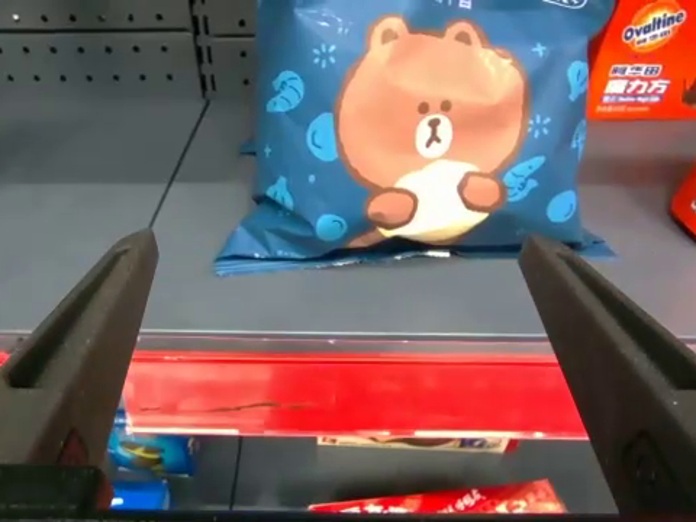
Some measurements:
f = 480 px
camera to the spot at pixel (238, 342) distance pls
Say it as you would aloud.
twenty centimetres
What depth does the camera see the spot at pixel (466, 76) at? Say it as you would aloud.
twenty centimetres
Let me know whether the blue bear-print bag located at (428, 131) is farther from the camera than 10 centimetres. Yes or no?
yes
